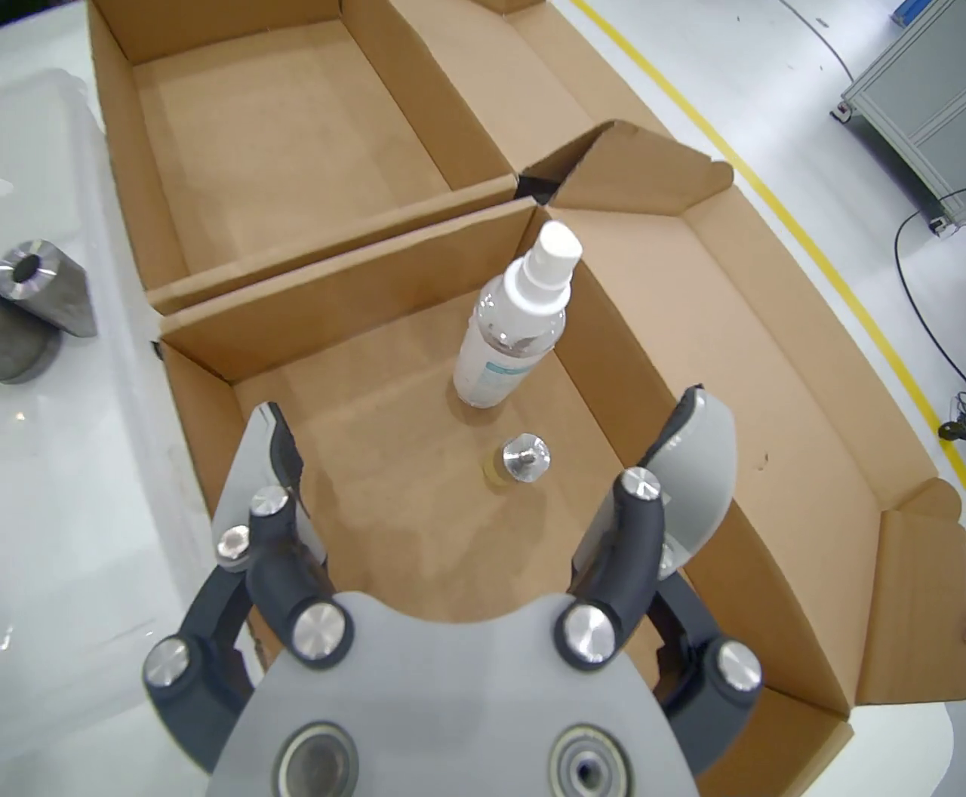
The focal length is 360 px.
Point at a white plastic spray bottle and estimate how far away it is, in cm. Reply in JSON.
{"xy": [518, 319], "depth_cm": 13.9}
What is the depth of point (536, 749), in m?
0.045
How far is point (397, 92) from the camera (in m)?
0.304
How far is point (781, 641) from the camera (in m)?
0.174
